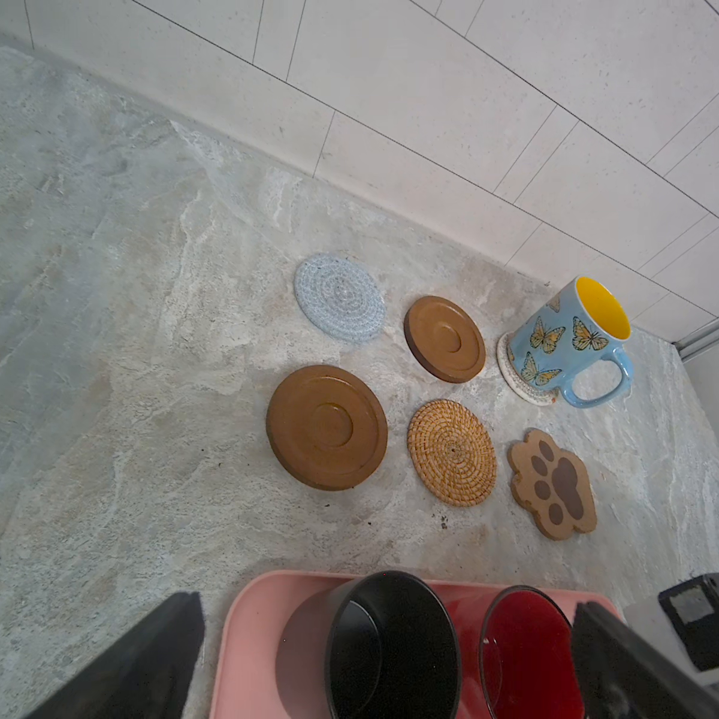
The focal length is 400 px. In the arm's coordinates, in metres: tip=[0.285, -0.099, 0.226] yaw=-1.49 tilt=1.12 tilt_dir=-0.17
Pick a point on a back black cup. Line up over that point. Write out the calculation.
Back black cup: at (391, 647)
Going straight down, the gripper lands at: (226, 655)
Gap right in the picture ≈ 0.108 m
Gap up in the picture ≈ 0.004 m
Picture right, in the arm's axes = (cos(yaw), sin(yaw)) = (cos(-1.49), sin(-1.49)) = (0.081, -0.997)
Picture up, in the arm's axes = (-sin(yaw), cos(yaw)) = (0.997, 0.081)
Move = gap right × picture right + gap up × picture up = 0.108 × (0.081, -0.997) + 0.004 × (0.997, 0.081) = (0.013, -0.107) m
Goal = tip + move = (0.285, -0.099) + (0.013, -0.107) = (0.298, -0.206) m
Length of the move = √(0.013² + (-0.107)²) = 0.108 m
Already lined up (within 0.02 m)? 0.108 ≥ 0.02, so no
